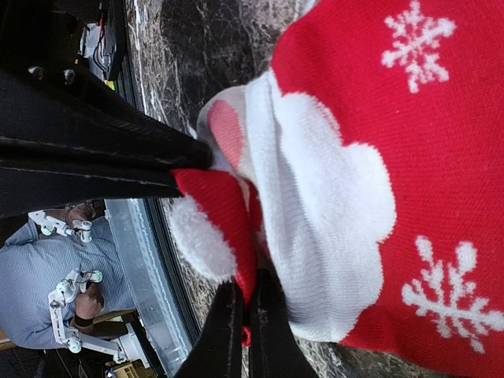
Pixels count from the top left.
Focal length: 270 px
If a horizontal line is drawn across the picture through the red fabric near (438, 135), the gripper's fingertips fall below it.
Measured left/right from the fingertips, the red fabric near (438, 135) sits 3.2cm to the right.
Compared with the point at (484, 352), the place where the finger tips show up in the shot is higher.
